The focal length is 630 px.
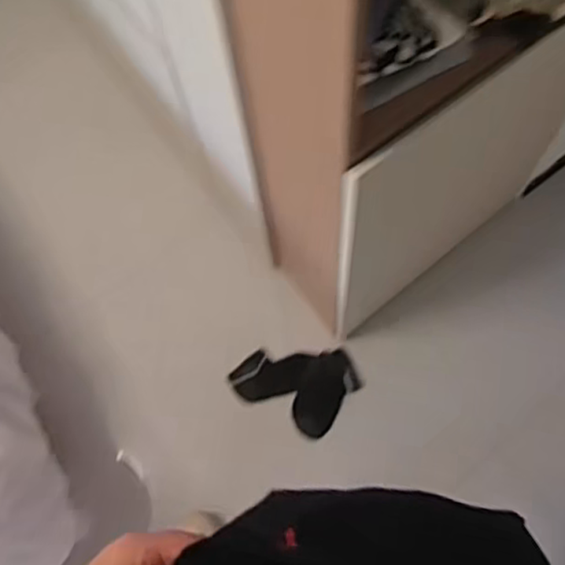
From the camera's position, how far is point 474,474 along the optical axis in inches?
58.49

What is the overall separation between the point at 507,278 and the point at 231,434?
902 mm

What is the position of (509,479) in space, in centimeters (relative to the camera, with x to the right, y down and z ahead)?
(63.6, 51.2, 183.0)

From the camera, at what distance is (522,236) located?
1779mm

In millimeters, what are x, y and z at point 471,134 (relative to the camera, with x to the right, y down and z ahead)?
(397, -313, 1236)

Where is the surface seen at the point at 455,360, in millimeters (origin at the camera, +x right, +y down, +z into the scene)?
(406, 161, 1484)

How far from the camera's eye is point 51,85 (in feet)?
5.420

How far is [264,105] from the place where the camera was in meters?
0.896

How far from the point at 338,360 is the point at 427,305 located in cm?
24.0

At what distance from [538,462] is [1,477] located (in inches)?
53.61

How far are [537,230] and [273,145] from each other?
3.510 feet

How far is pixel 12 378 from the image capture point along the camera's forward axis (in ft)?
3.871

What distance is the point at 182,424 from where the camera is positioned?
149.2 centimetres

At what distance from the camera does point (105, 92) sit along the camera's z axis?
1649 mm

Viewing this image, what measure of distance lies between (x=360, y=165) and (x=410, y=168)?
22.32 inches

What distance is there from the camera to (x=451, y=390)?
1.479 meters

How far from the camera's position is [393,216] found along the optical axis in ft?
4.341
